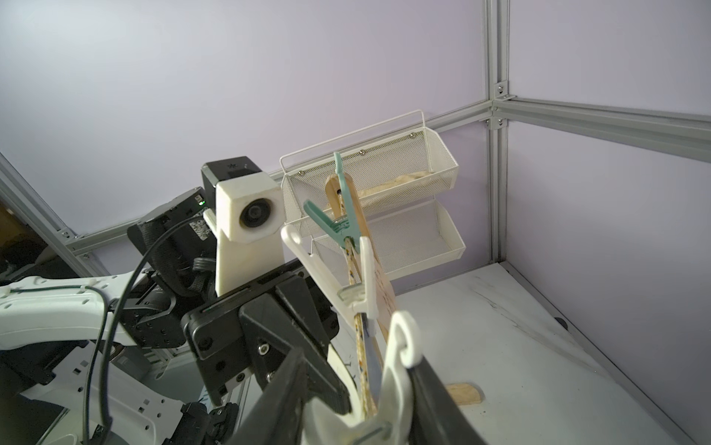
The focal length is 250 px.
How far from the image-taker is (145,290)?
0.230m

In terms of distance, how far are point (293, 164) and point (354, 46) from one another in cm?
25.1

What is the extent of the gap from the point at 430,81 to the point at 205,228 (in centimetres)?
50.5

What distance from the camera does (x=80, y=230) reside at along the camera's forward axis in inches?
22.36

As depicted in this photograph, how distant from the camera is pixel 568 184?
44.7 cm

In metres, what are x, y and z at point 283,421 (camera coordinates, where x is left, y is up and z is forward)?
(0.020, -0.052, 0.070)

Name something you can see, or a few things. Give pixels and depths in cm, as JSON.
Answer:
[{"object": "white plastic clothespin", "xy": [400, 347], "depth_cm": 8.1}]

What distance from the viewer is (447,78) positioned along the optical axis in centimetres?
52.1

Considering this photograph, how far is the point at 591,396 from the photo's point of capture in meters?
0.425

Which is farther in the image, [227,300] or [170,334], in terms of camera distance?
[170,334]

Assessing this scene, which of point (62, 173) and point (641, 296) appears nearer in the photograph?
point (641, 296)

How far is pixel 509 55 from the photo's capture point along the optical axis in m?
0.497

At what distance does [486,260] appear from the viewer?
749 mm

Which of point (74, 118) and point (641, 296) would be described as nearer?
point (641, 296)

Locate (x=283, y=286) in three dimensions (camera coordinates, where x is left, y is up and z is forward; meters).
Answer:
(0.050, -0.041, 0.174)

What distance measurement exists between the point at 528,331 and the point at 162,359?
3.246ft

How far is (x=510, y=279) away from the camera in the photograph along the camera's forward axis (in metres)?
0.650

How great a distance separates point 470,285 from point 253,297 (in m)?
0.637
